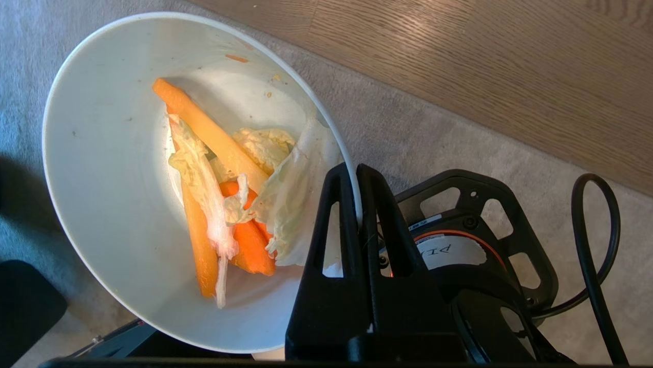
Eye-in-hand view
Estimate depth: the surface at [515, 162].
approximately 29.3 inches

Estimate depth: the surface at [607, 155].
approximately 28.0 inches

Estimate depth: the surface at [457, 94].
approximately 28.4 inches

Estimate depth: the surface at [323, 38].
approximately 28.6 inches

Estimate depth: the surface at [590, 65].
approximately 26.1 inches

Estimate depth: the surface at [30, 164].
approximately 37.5 inches

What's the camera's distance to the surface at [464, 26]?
approximately 26.7 inches

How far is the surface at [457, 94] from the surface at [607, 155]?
approximately 14.0 inches

